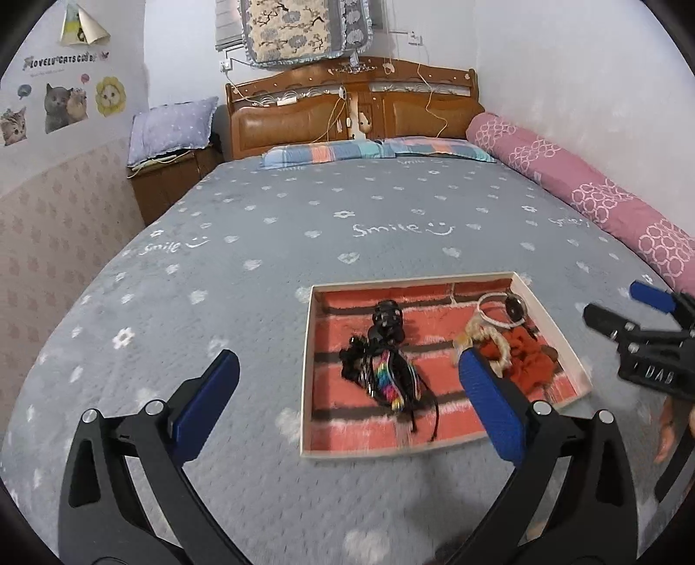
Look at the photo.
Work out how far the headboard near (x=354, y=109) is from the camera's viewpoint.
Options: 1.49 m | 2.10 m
1.49 m
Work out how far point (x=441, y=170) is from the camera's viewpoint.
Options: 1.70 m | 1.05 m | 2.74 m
1.05 m
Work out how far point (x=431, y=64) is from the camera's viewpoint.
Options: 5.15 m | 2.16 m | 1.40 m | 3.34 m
1.40 m
